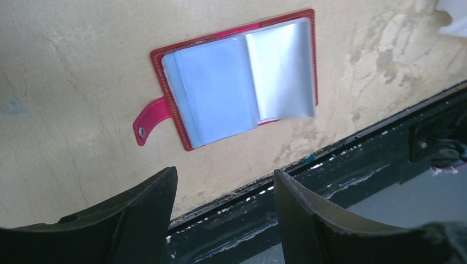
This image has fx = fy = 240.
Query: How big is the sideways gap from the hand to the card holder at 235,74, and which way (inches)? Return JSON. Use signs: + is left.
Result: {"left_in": -0.3}
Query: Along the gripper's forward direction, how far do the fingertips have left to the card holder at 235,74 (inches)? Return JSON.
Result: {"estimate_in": 4.3}
